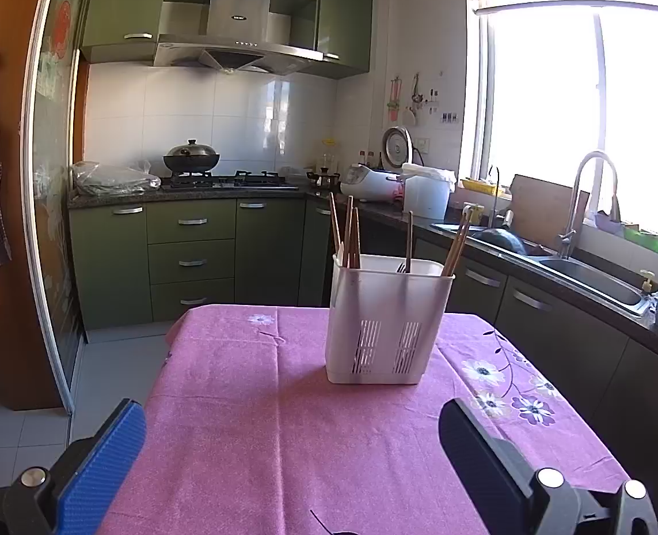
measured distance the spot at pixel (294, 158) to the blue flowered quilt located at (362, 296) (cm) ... no blue flowered quilt visible
pink flowered cloth in frame ... yes
